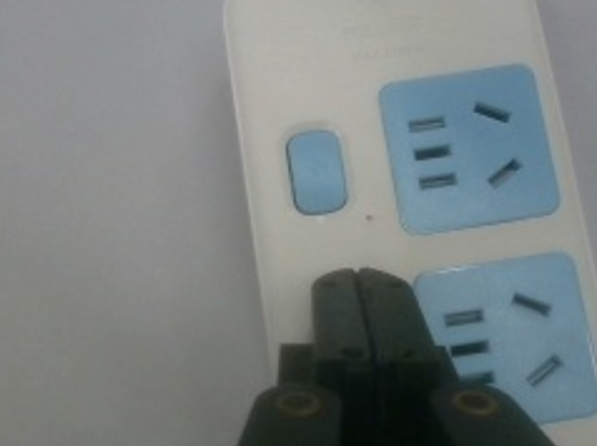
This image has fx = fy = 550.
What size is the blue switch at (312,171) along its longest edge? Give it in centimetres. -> close to 1.9 centimetres
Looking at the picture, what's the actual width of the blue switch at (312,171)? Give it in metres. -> I'd put it at 0.011 metres.
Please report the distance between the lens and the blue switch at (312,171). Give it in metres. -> About 0.117 metres from the camera.
